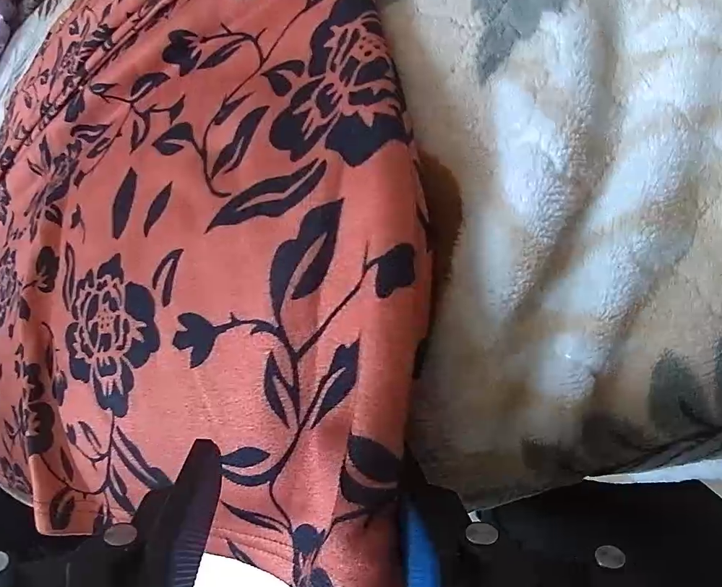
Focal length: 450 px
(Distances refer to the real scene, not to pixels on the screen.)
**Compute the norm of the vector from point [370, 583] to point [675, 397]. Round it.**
Best guess: 9 centimetres.

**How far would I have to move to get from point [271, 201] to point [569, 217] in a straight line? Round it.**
8 centimetres

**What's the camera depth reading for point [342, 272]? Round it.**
Point [342, 272] sits about 11 centimetres away.

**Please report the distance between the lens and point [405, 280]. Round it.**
10 centimetres from the camera.

